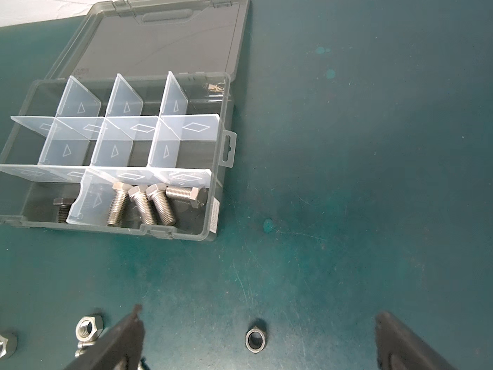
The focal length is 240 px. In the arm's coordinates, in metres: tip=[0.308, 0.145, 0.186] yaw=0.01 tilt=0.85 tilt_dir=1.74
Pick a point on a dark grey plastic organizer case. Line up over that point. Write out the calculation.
Dark grey plastic organizer case: pixel (161, 113)
Going straight down, the gripper lands at: (282, 301)
Error right in the image ~ -0.135 m
Error up in the image ~ 0.199 m
Image right, in the arm's axes = (cos(yaw), sin(yaw)) = (cos(0.01), sin(0.01)) = (1.000, 0.010)
Image up, in the arm's axes = (-sin(yaw), cos(yaw)) = (-0.010, 1.000)
Move = error right * image right + error up * image up = -0.135 * (1.000, 0.010) + 0.199 * (-0.010, 1.000) = (-0.137, 0.198) m
Target = tip + move = (0.308, 0.145) + (-0.137, 0.198) = (0.171, 0.343) m
Length of the move = sqrt((-0.137)**2 + 0.198**2) = 0.241 m
Lined up before the move (within 0.02 m)? 0.241 >= 0.02, so no
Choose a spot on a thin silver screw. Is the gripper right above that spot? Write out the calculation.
Thin silver screw: pixel (157, 190)
Going straight down, the gripper lands at: (282, 301)
Error right in the image ~ -0.148 m
Error up in the image ~ 0.118 m
Image right, in the arm's axes = (cos(yaw), sin(yaw)) = (cos(0.01), sin(0.01)) = (1.000, 0.010)
Image up, in the arm's axes = (-sin(yaw), cos(yaw)) = (-0.010, 1.000)
Move = error right * image right + error up * image up = -0.148 * (1.000, 0.010) + 0.118 * (-0.010, 1.000) = (-0.149, 0.117) m
Target = tip + move = (0.308, 0.145) + (-0.149, 0.117) = (0.159, 0.262) m
Length of the move = sqrt((-0.149)**2 + 0.117**2) = 0.189 m
Lined up (within 0.02 m)? 0.189 >= 0.02, so no
